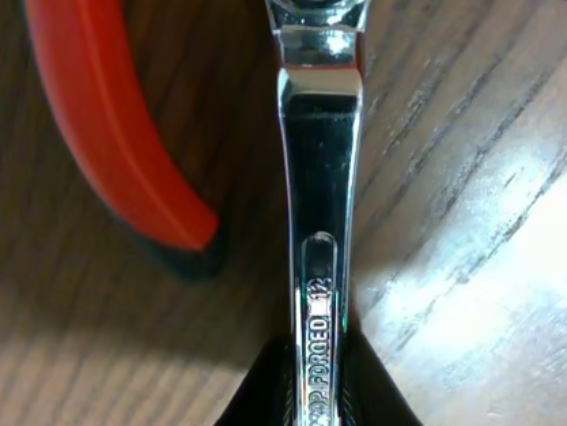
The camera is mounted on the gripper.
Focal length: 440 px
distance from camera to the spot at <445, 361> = 95 millimeters
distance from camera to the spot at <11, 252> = 88 millimeters
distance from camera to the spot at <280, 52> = 65 millimeters
